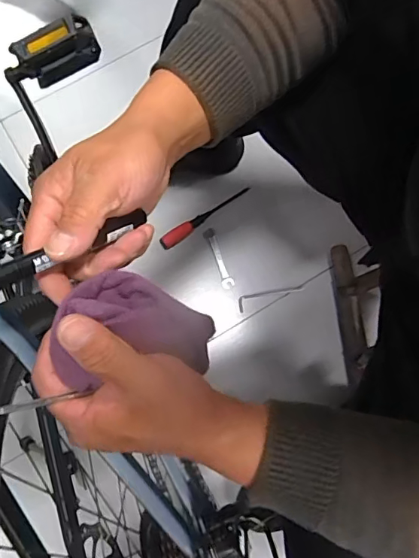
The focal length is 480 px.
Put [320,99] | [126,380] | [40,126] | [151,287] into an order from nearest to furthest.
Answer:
1. [126,380]
2. [151,287]
3. [320,99]
4. [40,126]

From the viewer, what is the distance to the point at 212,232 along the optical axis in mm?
916

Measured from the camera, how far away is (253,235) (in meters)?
0.922

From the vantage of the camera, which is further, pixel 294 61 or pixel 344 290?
pixel 344 290

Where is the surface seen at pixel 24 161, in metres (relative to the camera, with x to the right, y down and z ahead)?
(-0.387, -0.246, 0.966)

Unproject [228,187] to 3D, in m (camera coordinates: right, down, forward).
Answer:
(0.035, -0.178, 0.930)

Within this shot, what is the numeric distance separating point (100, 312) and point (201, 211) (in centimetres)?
65.5

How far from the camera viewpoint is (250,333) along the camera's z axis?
864 mm

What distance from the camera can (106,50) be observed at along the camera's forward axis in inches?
38.89

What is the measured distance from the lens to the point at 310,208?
931 mm

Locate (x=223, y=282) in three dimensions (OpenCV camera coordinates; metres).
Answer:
(0.024, 0.006, 0.895)

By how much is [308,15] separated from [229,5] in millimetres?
61

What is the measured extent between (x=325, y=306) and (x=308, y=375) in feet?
0.426

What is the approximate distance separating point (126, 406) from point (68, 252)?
98 mm

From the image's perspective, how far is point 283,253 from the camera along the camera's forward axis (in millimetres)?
916

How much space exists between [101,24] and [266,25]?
799 mm

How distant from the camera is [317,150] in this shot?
1.685 feet

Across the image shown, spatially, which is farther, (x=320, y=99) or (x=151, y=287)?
(x=320, y=99)

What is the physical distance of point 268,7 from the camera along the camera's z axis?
36.4 cm

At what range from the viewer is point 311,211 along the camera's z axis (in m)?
0.929

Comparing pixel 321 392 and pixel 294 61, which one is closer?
pixel 294 61

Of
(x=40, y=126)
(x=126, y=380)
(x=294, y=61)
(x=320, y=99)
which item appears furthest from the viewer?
(x=40, y=126)
